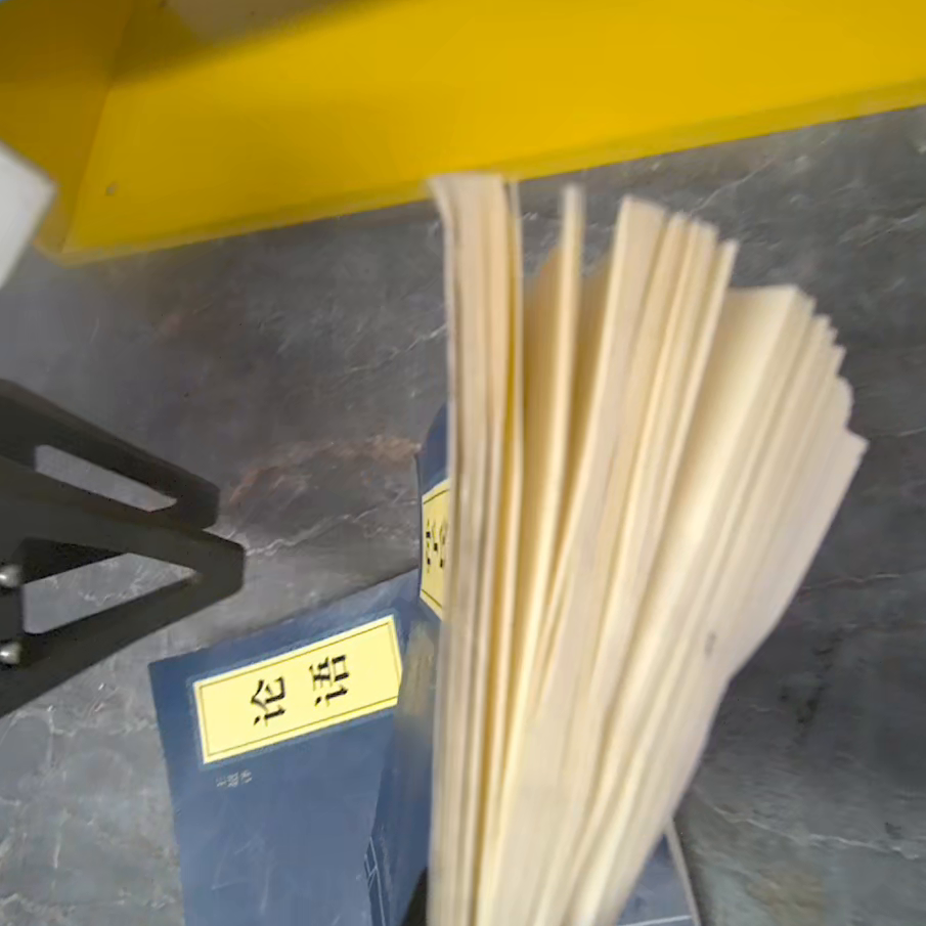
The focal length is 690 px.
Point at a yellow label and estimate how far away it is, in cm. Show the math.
Position in the image: (327, 681)
Opposite edges: (286, 652), (312, 732)
Size in pixels = √((312 − 286)² + (732 − 652)²) = 84 px
Real size ≈ 3.1 cm
Distance from the camera = focal length × real size / size in pixels = 690 × 3.1 / 84 = 25.5 cm
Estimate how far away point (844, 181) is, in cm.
24.6
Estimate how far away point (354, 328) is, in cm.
32.0
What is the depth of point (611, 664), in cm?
7.2
